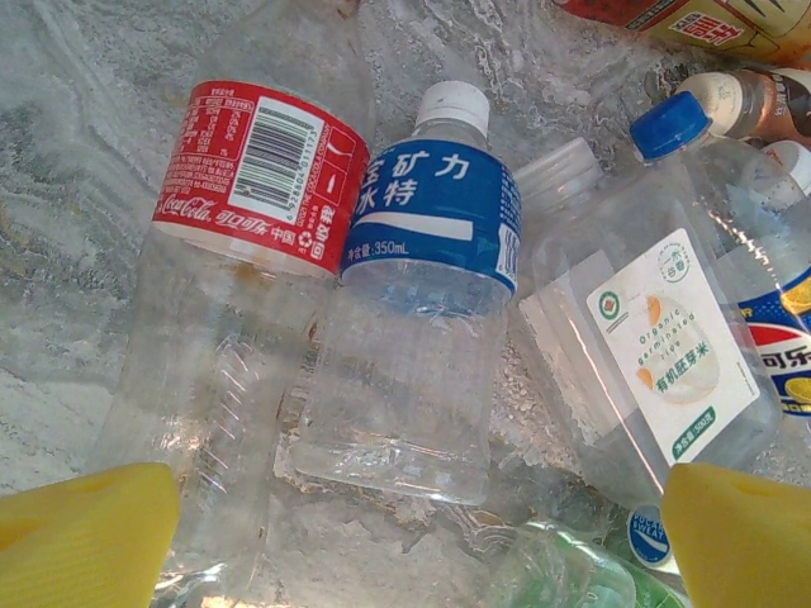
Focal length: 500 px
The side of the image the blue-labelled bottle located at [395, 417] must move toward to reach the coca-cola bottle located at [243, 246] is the left.
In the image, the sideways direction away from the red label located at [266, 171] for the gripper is right.
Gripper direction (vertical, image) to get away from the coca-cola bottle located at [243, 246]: down.
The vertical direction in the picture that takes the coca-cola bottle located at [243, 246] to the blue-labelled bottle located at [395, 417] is down.
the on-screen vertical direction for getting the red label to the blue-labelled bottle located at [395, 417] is down
